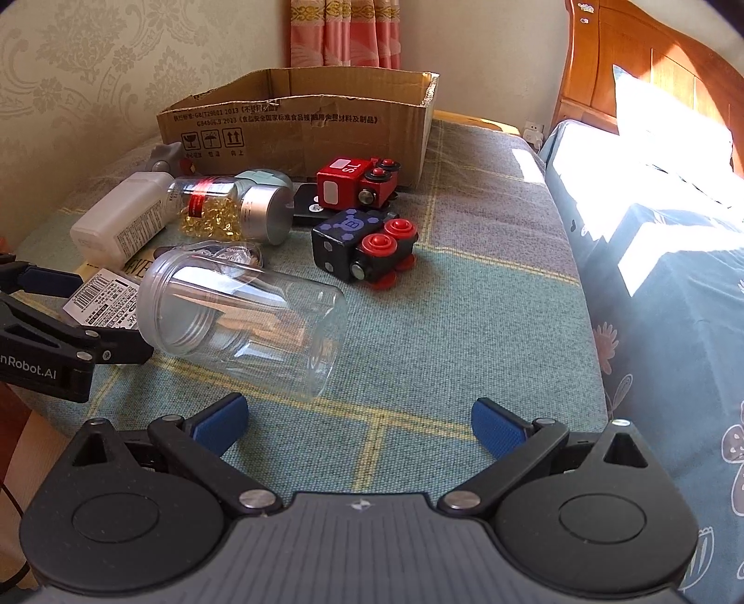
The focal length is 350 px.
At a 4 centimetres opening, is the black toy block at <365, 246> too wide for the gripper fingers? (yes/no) yes
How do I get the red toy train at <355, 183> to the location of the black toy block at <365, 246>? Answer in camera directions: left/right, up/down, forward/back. right by 0.6 centimetres, then down by 5.2 centimetres, then back by 3.5 centimetres
